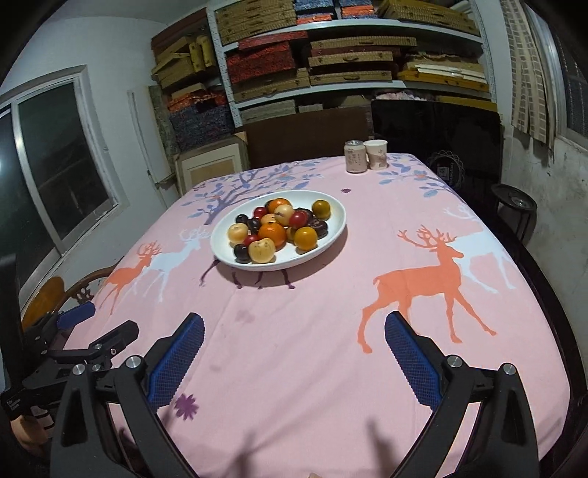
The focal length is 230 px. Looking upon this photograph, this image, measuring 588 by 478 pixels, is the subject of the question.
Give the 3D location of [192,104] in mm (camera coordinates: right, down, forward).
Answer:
(-835, -1176, 1399)

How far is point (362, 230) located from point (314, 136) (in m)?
1.190

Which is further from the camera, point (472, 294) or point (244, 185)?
point (244, 185)

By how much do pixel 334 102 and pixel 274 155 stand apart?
568 mm

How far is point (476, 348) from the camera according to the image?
0.177 meters

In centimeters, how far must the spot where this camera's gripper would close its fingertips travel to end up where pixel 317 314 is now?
15.7

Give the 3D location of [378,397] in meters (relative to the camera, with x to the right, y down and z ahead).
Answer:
(0.080, 0.142, 0.176)

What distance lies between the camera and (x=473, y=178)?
116.1 cm

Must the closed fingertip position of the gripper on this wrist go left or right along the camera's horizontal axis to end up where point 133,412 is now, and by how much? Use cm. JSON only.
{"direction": "left", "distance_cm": 4.8}

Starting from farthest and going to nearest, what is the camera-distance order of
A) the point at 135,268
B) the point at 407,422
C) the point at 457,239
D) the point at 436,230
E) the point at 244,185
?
the point at 244,185 > the point at 135,268 > the point at 436,230 > the point at 457,239 > the point at 407,422

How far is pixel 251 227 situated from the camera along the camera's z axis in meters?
0.402

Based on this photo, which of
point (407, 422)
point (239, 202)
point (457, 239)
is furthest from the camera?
point (239, 202)

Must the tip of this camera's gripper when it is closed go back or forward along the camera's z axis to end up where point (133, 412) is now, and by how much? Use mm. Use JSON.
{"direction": "back", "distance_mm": 90}

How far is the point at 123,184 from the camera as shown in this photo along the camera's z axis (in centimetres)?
117.6

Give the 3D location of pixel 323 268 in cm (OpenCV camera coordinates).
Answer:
(4.2, 2.7, 34.4)

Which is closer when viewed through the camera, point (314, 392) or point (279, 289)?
point (314, 392)

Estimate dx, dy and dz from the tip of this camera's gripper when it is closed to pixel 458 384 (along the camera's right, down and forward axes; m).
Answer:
(0.051, 0.007, -0.080)

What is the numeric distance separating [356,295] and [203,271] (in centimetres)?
27.4

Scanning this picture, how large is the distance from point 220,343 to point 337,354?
0.149 m

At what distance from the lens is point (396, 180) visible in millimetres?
542

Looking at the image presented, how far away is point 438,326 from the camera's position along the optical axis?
219 millimetres

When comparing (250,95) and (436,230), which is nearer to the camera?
(436,230)

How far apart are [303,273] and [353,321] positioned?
117 mm

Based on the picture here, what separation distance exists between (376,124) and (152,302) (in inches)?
55.37

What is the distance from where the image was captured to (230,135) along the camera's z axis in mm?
1523

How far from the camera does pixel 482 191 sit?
1.191 metres

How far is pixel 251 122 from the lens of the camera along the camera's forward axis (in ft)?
4.579
